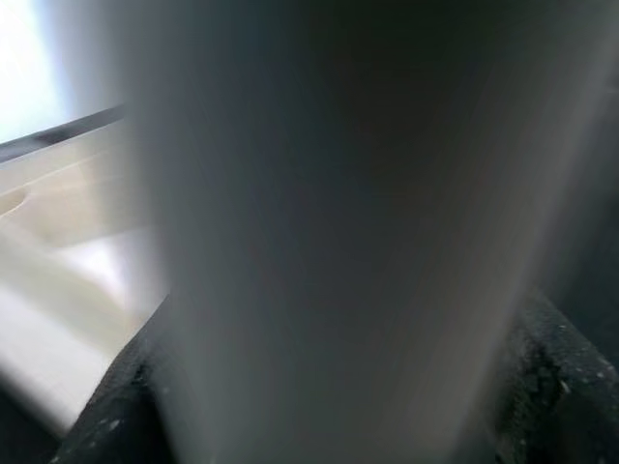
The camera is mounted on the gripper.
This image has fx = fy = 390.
Checking: how far is pixel (579, 343) from my camera right now?
about 6.7 centimeters

Distance of pixel (181, 202) relative to pixel (579, 343)?
about 7.1 centimeters

Give the depth of pixel (181, 202) relative to the camera.
about 6.2 centimeters

Estimate the distance from the camera to pixel (568, 348).
about 6.2 centimeters

What's the range from the camera to pixel (589, 362)?
about 6.1 centimeters

What's the distance between pixel (568, 348) and pixel (506, 44)?
about 5.5 centimeters

How far into the scene is pixel (521, 383), counting from the camera?
about 6.3 centimeters

